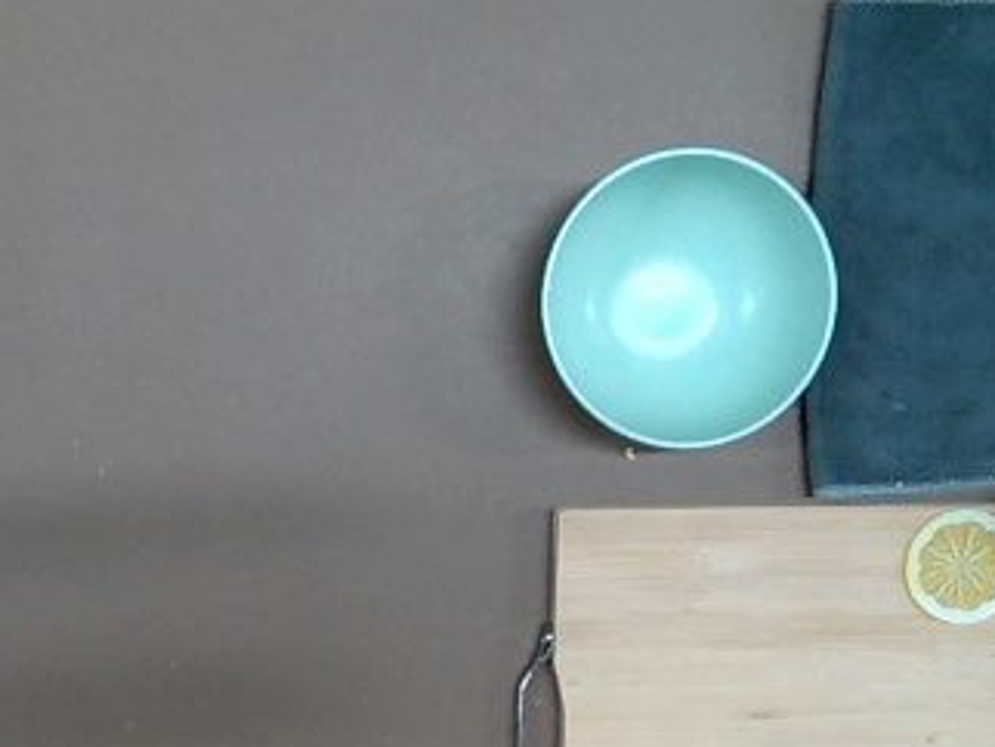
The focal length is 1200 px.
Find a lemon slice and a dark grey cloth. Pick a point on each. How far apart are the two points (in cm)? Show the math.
Lemon slice: pixel (965, 566), depth ≈ 59.4 cm
Dark grey cloth: pixel (947, 242), depth ≈ 58.0 cm
Gap across the image ≈ 15.9 cm
Depth gap = 59.4 − 58.0 = 1.4 cm
Straight-line distance = √(gap across the image² + depth gap²) = √(15.9² + 1.4²) = 16.0 cm
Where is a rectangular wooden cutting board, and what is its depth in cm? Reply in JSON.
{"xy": [798, 723], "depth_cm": 61.0}
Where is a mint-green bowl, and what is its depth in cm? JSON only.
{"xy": [690, 297], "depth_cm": 57.5}
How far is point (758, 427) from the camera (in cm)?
54.4
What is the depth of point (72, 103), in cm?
57.4
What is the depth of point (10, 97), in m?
0.573
